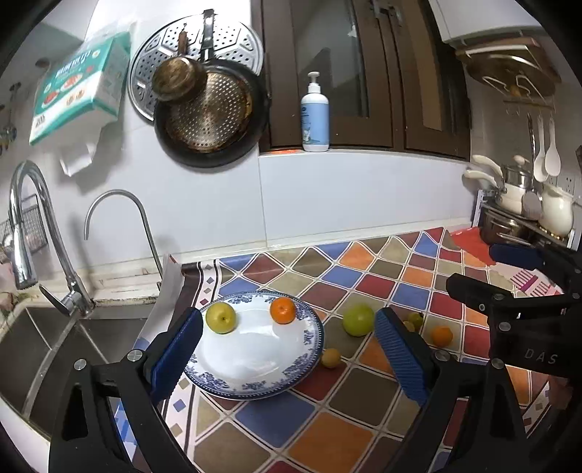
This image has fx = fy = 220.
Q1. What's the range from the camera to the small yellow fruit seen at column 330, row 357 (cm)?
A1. 25.2 centimetres

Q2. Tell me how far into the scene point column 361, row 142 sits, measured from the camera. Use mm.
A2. 511 millimetres

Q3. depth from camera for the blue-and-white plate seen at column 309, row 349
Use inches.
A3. 10.9 inches

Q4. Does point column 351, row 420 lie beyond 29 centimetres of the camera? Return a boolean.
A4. False

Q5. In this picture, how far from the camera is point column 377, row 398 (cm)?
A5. 20.6 centimetres

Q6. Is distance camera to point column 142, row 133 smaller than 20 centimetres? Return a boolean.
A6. False

